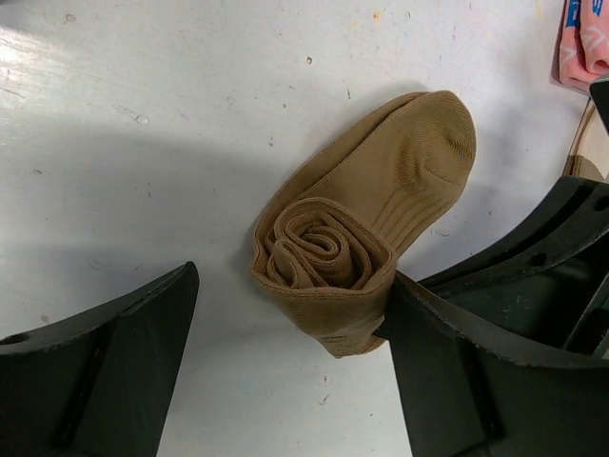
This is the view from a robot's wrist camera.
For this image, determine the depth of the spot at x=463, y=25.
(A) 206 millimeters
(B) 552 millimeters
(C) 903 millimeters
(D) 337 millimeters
(A)
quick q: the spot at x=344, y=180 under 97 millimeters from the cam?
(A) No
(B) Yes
(A)
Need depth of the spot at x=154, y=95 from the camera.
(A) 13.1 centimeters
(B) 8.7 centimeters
(A)
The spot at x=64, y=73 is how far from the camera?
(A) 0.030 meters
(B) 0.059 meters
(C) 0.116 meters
(C)
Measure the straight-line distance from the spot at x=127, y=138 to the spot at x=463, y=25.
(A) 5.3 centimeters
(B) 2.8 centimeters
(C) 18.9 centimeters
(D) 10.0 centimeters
(C)
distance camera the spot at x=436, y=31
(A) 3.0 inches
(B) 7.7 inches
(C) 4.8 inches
(B)
